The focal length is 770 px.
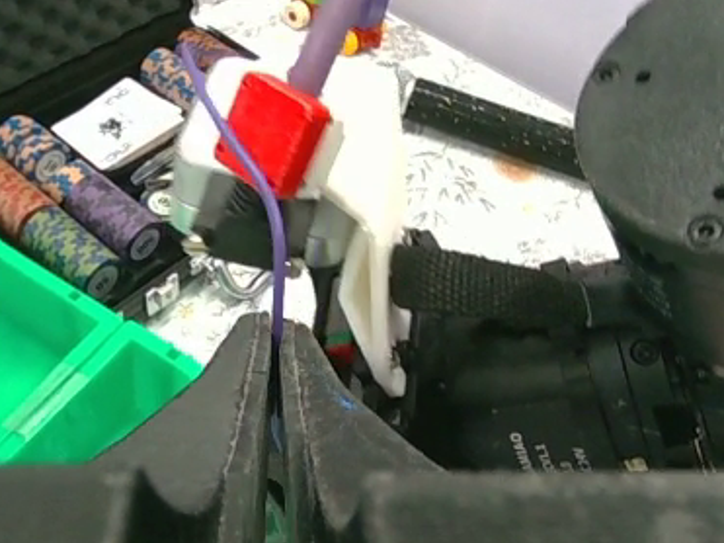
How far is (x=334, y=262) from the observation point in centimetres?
16.5

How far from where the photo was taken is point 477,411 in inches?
7.51

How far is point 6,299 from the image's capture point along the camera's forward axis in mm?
475

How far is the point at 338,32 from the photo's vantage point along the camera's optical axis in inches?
5.35

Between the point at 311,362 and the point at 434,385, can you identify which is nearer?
the point at 311,362

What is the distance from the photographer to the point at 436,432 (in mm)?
196

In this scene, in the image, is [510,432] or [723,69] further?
[510,432]

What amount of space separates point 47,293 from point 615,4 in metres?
0.58

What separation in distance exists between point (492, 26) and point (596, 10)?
113mm

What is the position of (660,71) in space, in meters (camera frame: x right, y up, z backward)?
(0.048, 0.032, -0.127)

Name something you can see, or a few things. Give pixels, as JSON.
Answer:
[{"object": "thin blue cable", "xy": [281, 239]}]

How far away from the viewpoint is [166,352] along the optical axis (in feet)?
1.38

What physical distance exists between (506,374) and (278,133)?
0.09 m

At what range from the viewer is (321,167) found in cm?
14.5

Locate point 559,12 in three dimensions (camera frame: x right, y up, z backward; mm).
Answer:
(193, 255, -766)

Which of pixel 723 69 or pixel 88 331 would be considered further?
pixel 88 331

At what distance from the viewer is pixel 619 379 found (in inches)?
7.00

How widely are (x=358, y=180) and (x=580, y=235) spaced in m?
0.53
